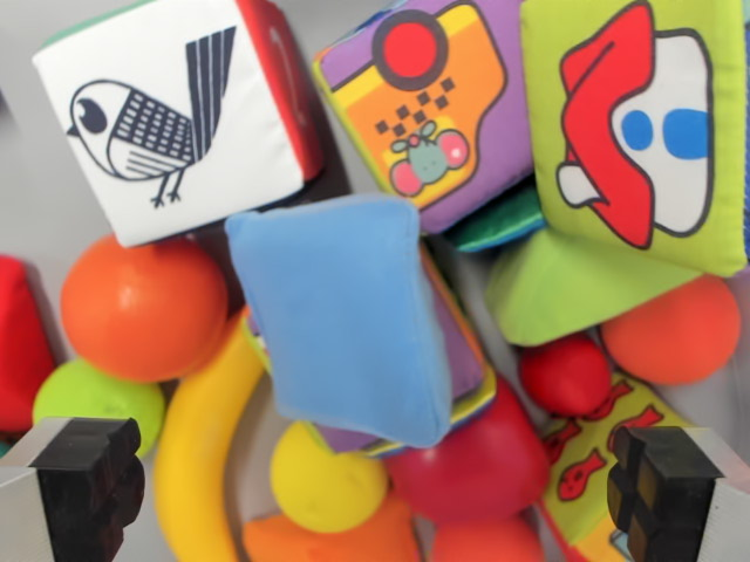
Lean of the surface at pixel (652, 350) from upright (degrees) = 55 degrees
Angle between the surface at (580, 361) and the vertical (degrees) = 52 degrees
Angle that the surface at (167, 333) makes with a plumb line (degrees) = 58 degrees
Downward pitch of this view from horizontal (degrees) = 74 degrees
